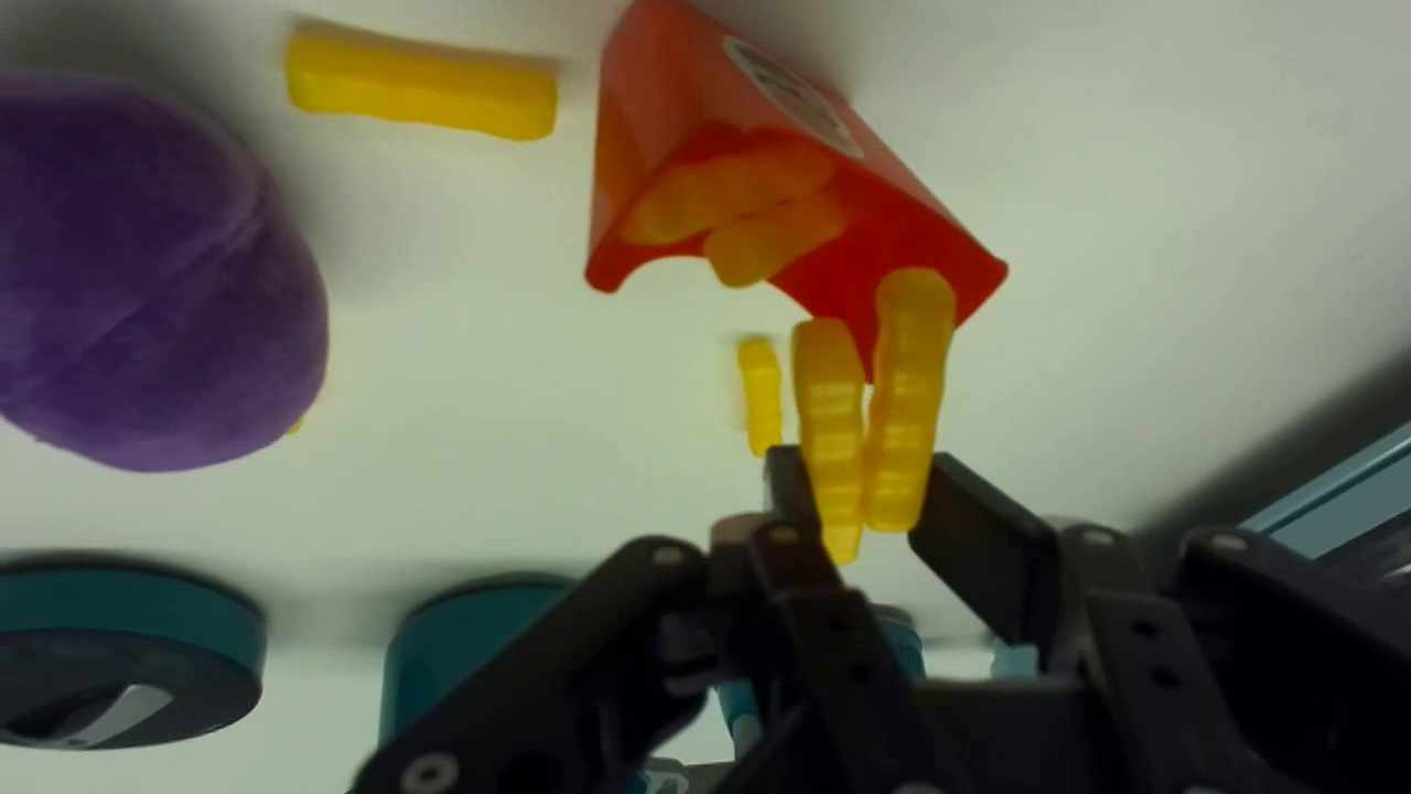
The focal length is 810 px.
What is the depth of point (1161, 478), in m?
0.404
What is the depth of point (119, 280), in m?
0.137
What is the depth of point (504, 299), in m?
0.228
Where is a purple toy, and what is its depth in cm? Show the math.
Position in the image: (163, 304)
Endpoints: (164, 99), (164, 470)
Apparent size = 470 - 99 = 371 px
Physical size ≈ 7.1 cm
Depth = focal length · physical size / apparent size = 810 · 7.1 / 371 = 15.5 cm
